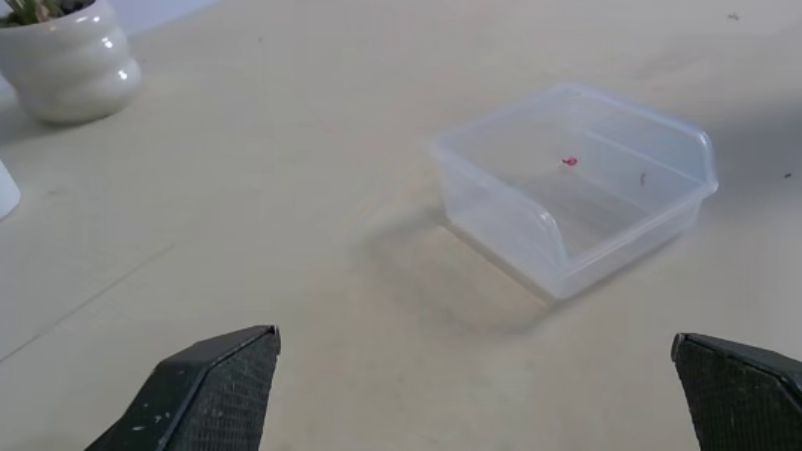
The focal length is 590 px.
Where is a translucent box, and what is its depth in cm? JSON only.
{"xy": [575, 179], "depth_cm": 31.4}
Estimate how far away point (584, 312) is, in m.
0.25
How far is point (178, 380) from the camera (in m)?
0.07
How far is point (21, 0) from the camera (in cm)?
41.8
